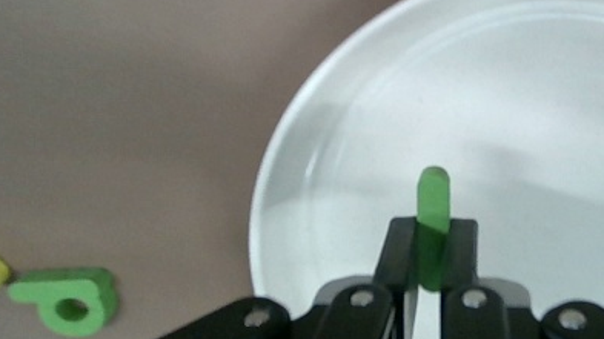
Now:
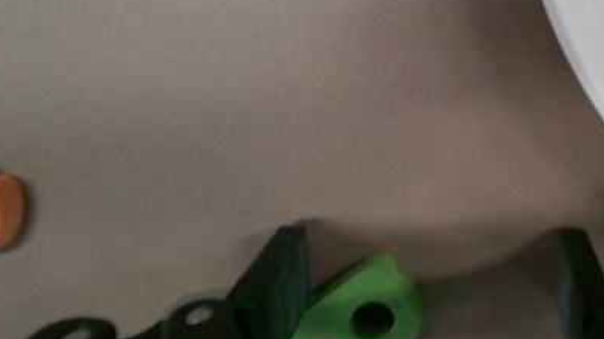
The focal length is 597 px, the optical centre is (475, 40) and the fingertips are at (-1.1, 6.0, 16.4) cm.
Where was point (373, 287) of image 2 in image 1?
[81, 292]
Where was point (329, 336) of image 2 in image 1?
[38, 303]
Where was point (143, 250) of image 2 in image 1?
out of view
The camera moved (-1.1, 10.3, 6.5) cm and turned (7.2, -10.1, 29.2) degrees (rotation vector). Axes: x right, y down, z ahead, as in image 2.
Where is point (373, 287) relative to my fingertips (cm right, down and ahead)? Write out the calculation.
Match in image 1: (81, 292)
Lens distortion: small
Corrected for the turn = (81, 292) rotated by (-7.2, 10.1, -29.2) degrees = (374, 499)
Disparity in y = 499 - 287 = 212 px
Pixels from centre = 499 - 40 = 459 px
Depth = (focal length * move down - pixels from centre * move ahead) / disparity = (597 * 10.3 - 459 * 6.5) / 212 = (6149.1 - 2983.5) / 212 = 3165.6 / 212 = 14.9 cm
Right of the camera = (x - centre x) * depth / focal length = (373 - 475) * 14.9 / 597 = -2.5 cm
Down from the camera = (y - centre y) * depth / focal length = (287 - 40) * 14.9 / 597 = 6.2 cm
From the fingertips = (right, down, depth) - fingertips = (-2.5, 6.2, 14.9) - (-1.1, 6.0, 16.4) = (-1.4, 0.2, -1.5) cm
Between the fingers? yes
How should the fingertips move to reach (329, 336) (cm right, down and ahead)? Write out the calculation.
Match in image 1: (38, 303)
Lens distortion: small
Corrected for the turn = (38, 303) rotated by (-7.2, 10.1, -29.2) degrees = (344, 527)
Disparity in y = 527 - 336 = 191 px
Pixels from centre = 527 - 40 = 487 px
Depth = (focal length * move down - pixels from centre * move ahead) / disparity = (597 * 10.3 - 487 * 6.5) / 191 = (6149.1 - 3165.5) / 191 = 2983.6 / 191 = 15.6 cm
Right of the camera = (x - centre x) * depth / focal length = (329 - 475) * 15.6 / 597 = -3.8 cm
Down from the camera = (y - centre y) * depth / focal length = (336 - 40) * 15.6 / 597 = 7.7 cm
From the fingertips = (right, down, depth) - fingertips = (-3.8, 7.7, 15.6) - (-1.1, 6.0, 16.4) = (-2.7, 1.7, -0.8) cm
Between the fingers? maybe
